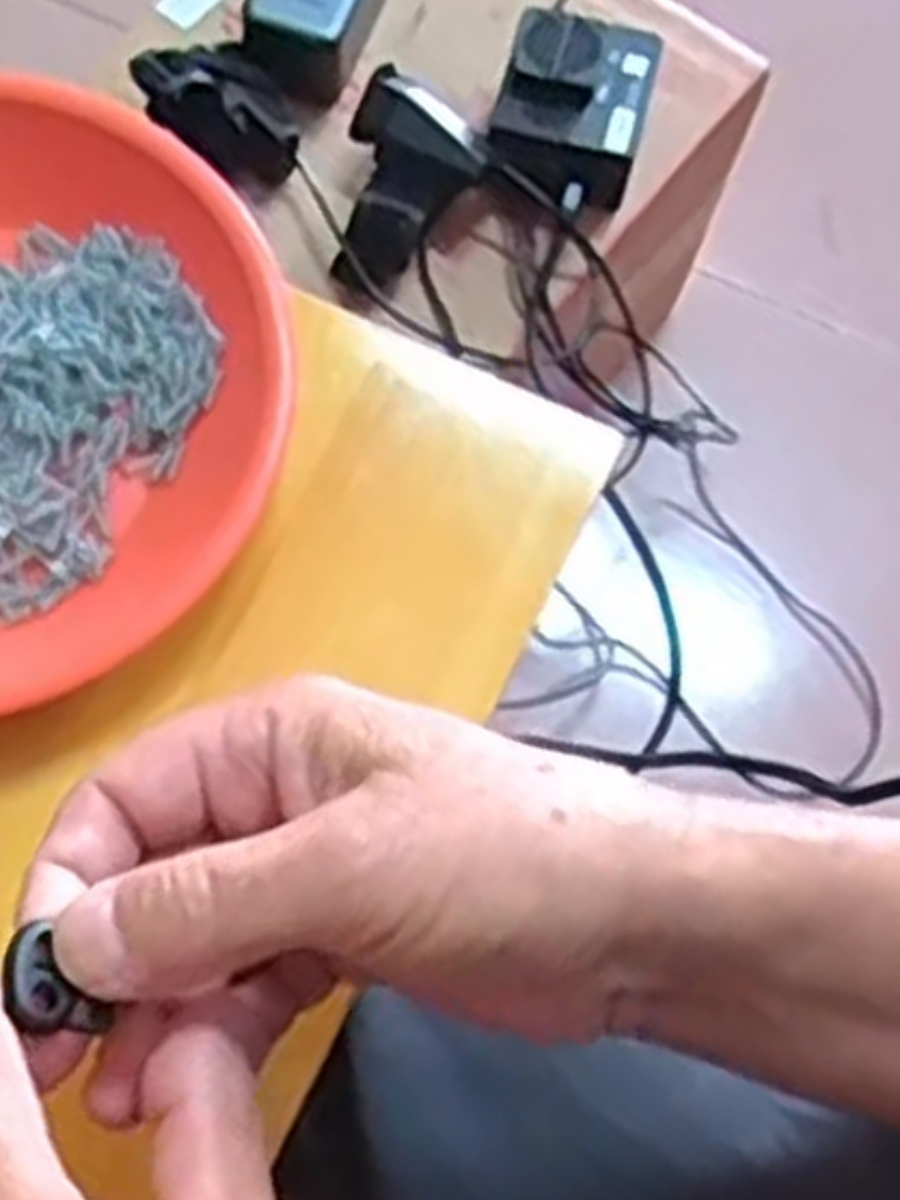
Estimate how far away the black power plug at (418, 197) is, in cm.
78.4
